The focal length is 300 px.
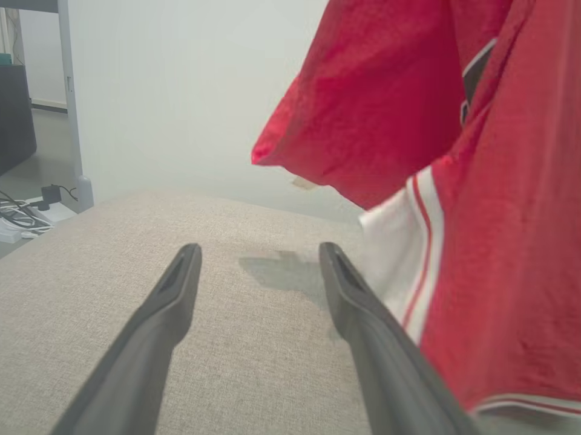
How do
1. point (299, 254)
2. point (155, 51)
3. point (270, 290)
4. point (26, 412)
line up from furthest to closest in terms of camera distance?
point (155, 51), point (299, 254), point (270, 290), point (26, 412)

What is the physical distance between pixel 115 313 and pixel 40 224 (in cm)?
102.2

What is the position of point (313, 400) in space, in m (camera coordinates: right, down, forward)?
(0.017, 0.137, 0.225)

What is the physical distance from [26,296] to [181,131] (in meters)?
0.578

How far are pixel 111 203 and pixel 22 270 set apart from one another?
0.195 meters

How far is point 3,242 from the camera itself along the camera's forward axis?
2.848 feet

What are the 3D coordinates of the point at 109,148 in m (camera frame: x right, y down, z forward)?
(-0.497, -0.190, 0.777)

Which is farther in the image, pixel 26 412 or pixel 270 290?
pixel 270 290

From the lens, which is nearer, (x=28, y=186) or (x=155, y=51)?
(x=155, y=51)

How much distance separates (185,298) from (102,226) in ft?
1.232

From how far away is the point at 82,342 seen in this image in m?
0.224

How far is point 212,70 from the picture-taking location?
0.681 meters

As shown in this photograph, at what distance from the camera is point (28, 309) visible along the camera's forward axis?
0.789ft

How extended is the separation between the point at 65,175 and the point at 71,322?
156.2 cm

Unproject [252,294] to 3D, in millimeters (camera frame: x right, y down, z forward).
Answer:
(-39, 80, 306)

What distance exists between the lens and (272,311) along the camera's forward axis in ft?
0.950

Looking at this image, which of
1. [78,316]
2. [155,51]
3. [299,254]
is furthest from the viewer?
[155,51]

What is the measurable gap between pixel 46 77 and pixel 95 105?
2.442 meters

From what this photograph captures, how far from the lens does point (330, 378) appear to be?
242 millimetres

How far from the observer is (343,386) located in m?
0.239

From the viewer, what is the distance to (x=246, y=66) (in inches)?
26.66

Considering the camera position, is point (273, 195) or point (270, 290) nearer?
point (270, 290)

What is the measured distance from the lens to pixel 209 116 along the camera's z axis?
2.394 feet
